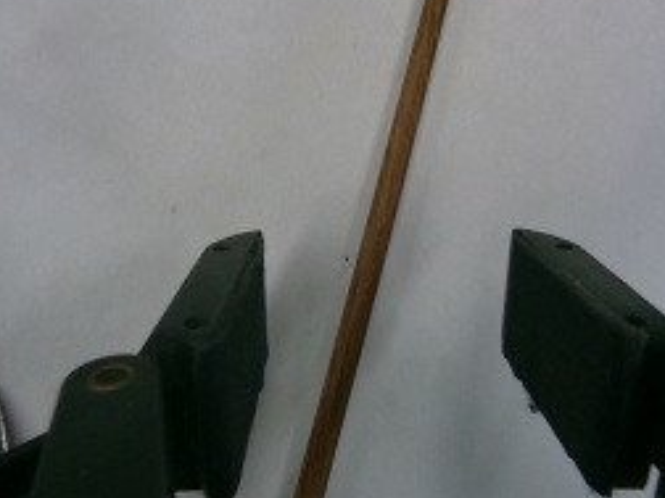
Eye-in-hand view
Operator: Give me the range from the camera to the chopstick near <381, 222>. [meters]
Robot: 0.136 meters.
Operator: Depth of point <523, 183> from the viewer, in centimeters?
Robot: 14.2 centimeters.
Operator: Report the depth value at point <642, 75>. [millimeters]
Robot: 148 millimeters.
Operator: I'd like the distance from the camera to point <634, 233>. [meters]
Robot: 0.144 meters.
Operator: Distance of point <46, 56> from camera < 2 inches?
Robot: No.
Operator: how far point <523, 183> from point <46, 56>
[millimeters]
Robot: 117 millimeters.
